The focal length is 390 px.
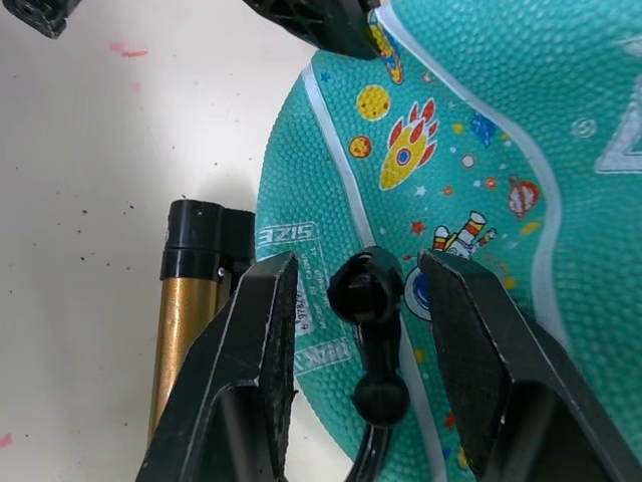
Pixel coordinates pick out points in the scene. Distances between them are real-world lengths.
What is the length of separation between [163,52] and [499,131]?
20.4cm

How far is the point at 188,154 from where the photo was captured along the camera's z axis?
8.81 inches

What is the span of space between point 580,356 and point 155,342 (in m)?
0.193

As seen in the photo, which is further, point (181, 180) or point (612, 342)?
point (181, 180)

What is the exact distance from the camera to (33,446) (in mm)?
193

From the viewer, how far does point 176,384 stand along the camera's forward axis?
0.060m

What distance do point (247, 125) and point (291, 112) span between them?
87 mm

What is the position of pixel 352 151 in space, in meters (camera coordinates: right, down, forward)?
(0.012, -0.032, 0.145)

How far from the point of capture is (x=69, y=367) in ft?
0.657

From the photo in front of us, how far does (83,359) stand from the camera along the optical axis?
20.1cm

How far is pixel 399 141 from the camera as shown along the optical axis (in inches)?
5.52

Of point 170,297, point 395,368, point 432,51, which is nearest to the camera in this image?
point 395,368

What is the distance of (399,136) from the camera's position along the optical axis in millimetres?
140

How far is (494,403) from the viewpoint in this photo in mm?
63

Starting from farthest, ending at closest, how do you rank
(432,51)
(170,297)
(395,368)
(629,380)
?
(170,297)
(432,51)
(395,368)
(629,380)

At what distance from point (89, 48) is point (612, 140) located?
0.265 m

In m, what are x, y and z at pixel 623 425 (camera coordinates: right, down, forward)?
(0.056, 0.035, 0.071)

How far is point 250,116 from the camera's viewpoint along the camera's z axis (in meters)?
0.230

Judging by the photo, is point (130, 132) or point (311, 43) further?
point (130, 132)

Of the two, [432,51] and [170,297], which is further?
[170,297]

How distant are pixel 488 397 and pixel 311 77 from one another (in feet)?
0.412

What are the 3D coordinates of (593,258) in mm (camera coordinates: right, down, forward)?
(58, 5, 81)

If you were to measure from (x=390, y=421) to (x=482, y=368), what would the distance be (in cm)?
3.6
